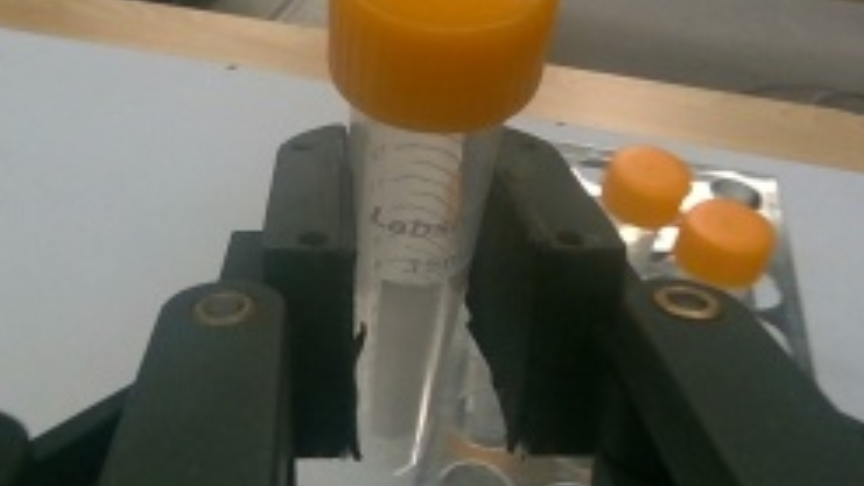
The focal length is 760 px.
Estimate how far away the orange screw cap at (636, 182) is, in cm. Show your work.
Actual size ≈ 1.9 cm
Edges: (607, 168), (679, 204)
Size in pixels = √((679 - 607)² + (204 - 168)²) = 80 px
Depth = focal length · actual size / size in pixels = 760 · 1.9 / 80 = 18.1 cm
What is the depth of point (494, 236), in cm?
8.8
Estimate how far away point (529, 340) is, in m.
0.079
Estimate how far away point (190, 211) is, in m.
0.369
